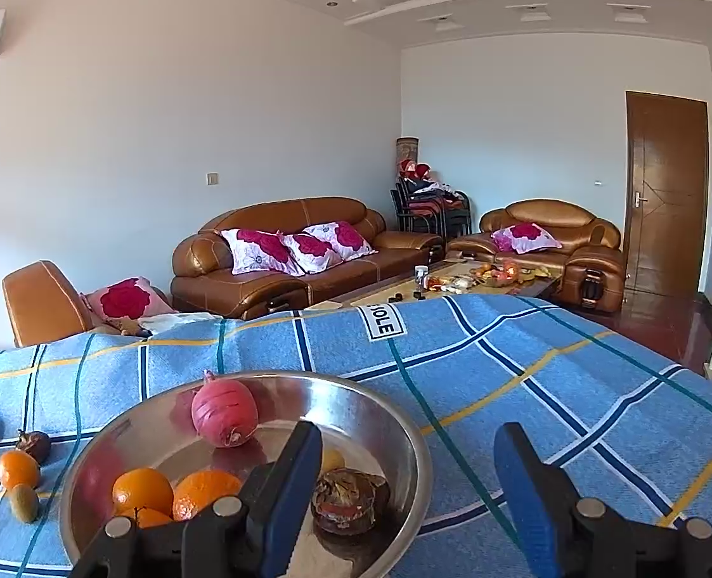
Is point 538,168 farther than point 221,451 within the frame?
Yes

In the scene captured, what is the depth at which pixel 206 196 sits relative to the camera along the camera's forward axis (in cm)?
273.4

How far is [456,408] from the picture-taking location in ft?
0.907

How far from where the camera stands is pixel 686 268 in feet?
9.528

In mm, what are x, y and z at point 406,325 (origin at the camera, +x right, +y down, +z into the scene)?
(48, 35, 368)

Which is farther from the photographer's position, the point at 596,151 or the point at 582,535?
the point at 596,151

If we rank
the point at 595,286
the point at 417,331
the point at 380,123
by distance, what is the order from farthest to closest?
the point at 380,123
the point at 595,286
the point at 417,331

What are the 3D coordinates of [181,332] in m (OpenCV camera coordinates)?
(-0.174, 0.039, 0.357)

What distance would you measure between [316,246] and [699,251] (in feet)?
12.088

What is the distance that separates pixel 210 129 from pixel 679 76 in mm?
4373

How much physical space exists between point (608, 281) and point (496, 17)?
2.869 m

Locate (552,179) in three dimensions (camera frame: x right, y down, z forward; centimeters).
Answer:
(197.9, -118.1, 355.0)

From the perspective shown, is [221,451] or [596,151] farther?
[596,151]

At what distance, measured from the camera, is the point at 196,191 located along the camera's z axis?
8.720ft

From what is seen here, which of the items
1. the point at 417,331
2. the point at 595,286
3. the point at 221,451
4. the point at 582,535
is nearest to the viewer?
the point at 582,535

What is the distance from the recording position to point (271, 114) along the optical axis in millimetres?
3062

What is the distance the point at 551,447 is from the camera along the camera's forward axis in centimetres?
21.3

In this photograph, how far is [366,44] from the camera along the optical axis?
3782mm

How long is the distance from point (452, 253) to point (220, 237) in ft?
6.438

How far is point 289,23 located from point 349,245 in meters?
2.237

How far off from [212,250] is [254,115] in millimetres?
1284

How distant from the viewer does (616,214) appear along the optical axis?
3228 millimetres

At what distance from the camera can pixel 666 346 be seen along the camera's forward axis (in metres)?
2.067
